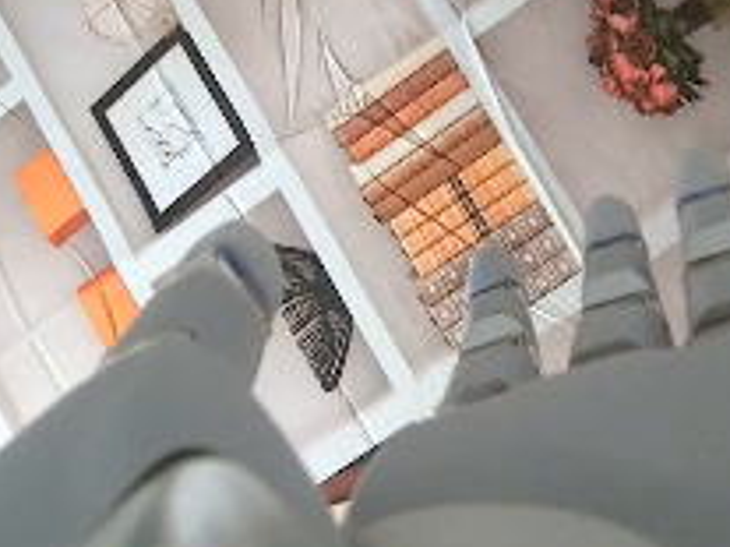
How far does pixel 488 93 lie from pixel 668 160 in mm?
130

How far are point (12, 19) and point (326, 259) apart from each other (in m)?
0.302

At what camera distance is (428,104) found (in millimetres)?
541

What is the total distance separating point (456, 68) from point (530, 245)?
0.408ft

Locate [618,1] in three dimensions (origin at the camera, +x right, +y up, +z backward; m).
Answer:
(0.175, 0.171, -0.507)

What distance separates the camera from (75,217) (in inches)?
24.39

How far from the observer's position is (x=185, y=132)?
0.587 metres

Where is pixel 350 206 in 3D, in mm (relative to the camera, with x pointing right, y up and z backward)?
(-8, 46, -564)

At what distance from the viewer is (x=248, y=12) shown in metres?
0.562

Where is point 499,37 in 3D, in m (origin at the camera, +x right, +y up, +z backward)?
(0.094, 0.152, -0.526)

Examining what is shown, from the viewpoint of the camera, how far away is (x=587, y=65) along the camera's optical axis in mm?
518

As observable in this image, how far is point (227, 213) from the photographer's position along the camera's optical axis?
587mm

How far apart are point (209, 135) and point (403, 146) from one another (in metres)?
0.146

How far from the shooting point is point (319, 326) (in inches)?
22.91

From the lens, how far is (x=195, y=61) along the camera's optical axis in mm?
578

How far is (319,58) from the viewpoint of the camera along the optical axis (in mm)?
554
